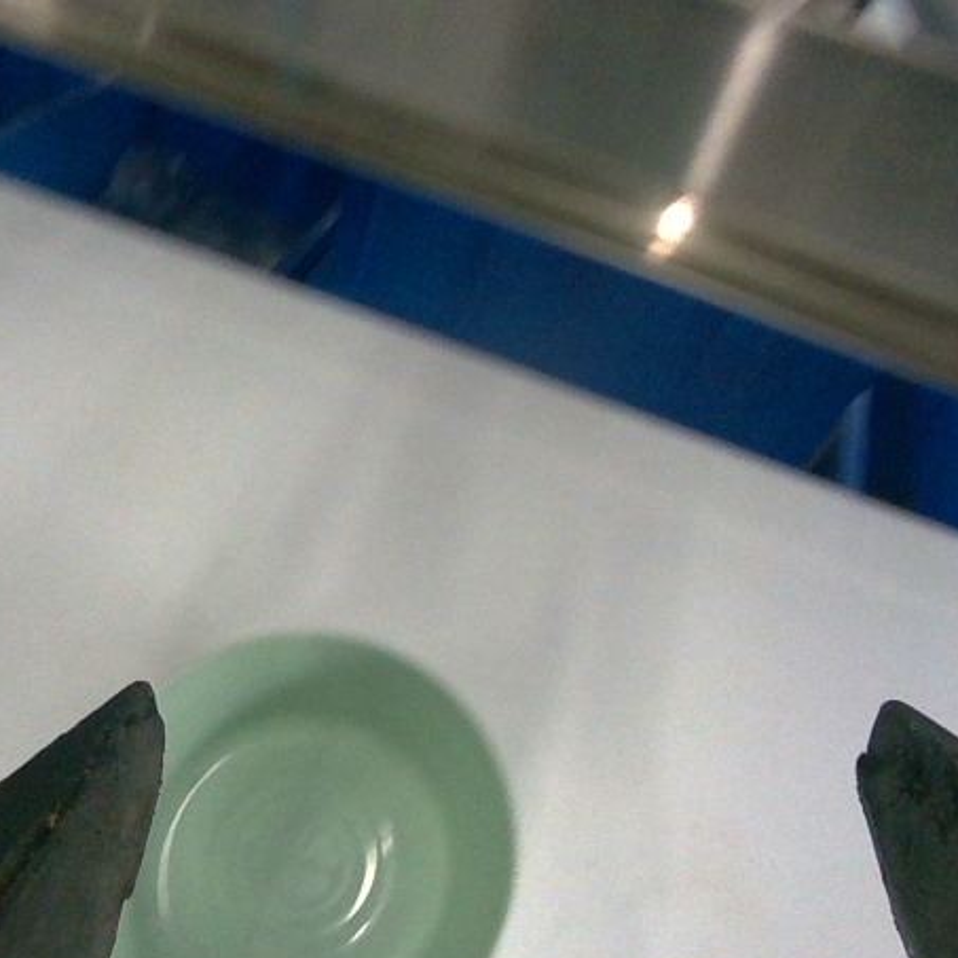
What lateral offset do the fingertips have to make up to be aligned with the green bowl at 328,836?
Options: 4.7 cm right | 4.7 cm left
4.7 cm left
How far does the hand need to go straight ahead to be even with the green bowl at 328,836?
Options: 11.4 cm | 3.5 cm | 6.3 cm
11.4 cm
